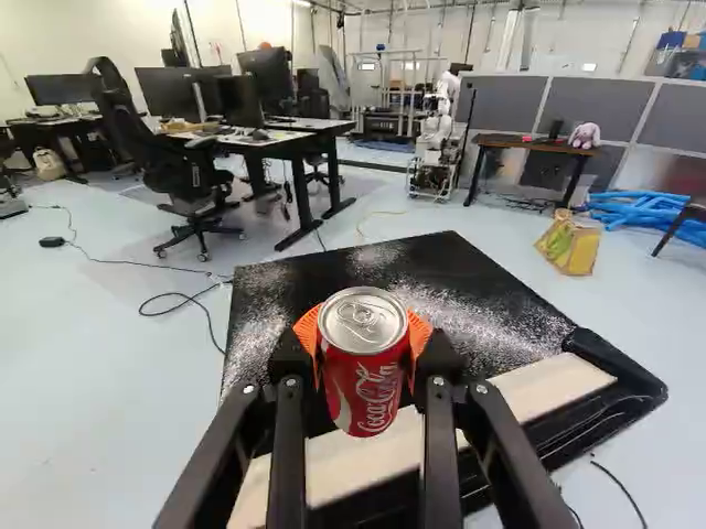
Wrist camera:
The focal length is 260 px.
> Is the yellow bag at <573, 241> more than 2 feet wide, edge to edge? Write 1 for yes and 0 for no.
0
> Can the hand, opened 0.3 feet, get around the can at <364, 380>? Write 1 for yes and 0 for no.
1
> Which is the closer of the two, the chair at <181, 183> or the can at <364, 380>? Tell me briefly.
The can, I think.
> what is distance of the yellow bag at <573, 241> to the camera
No need to be exact. Tell me briefly.
Depth: 6 feet.
